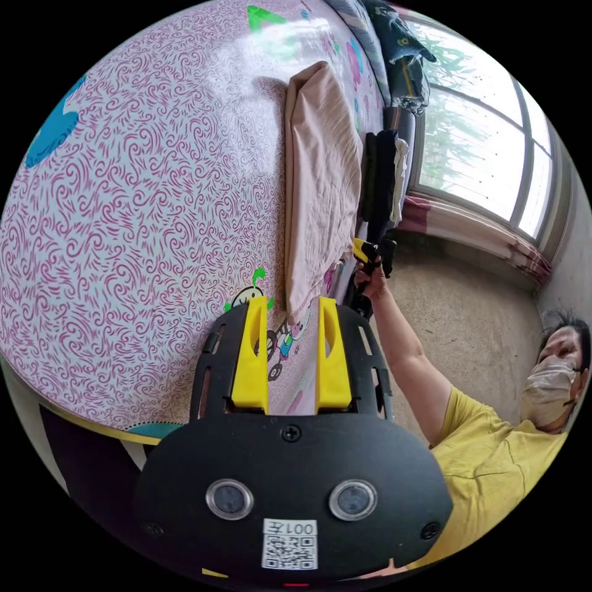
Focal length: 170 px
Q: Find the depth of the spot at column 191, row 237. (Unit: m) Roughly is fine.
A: 0.07 meters
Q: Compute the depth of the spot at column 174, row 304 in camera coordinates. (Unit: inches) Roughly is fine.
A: 3 inches
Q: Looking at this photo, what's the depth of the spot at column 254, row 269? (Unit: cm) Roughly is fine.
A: 13 centimeters
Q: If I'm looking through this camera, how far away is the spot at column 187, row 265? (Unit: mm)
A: 75 millimeters
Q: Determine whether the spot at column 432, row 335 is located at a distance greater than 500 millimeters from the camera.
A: yes
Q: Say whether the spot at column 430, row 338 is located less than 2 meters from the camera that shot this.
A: yes
